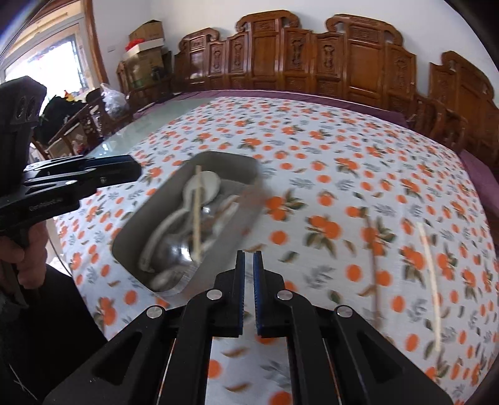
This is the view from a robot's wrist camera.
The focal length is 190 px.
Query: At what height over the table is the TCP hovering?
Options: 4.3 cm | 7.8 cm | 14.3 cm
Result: 7.8 cm
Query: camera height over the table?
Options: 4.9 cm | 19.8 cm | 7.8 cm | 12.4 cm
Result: 19.8 cm
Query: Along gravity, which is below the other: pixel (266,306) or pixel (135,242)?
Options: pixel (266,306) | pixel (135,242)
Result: pixel (135,242)
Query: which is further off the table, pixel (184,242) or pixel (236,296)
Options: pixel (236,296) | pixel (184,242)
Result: pixel (236,296)
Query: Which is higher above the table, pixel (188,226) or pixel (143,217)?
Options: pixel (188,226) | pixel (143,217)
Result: pixel (143,217)
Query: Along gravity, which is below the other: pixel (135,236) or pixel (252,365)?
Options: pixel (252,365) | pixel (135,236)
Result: pixel (252,365)
